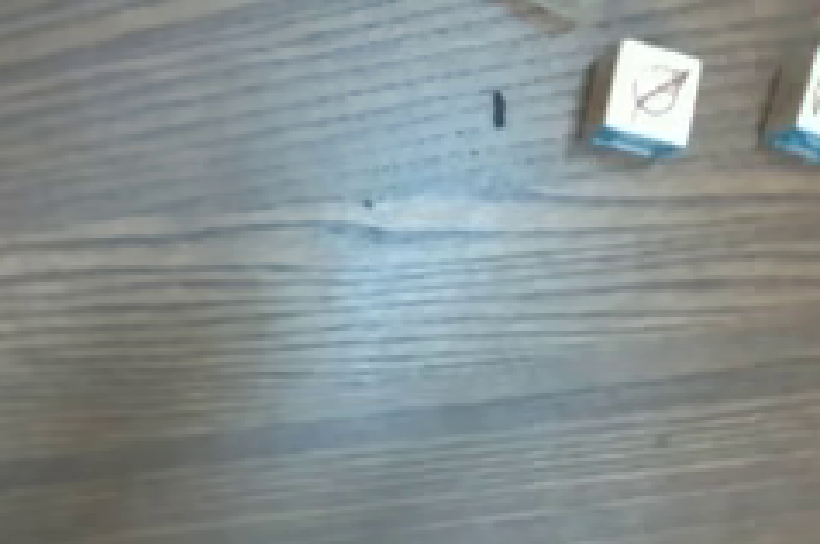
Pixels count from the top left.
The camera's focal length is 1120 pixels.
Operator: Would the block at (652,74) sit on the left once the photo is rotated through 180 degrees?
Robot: Yes.
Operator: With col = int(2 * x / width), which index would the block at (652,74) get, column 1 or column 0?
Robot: Column 1.
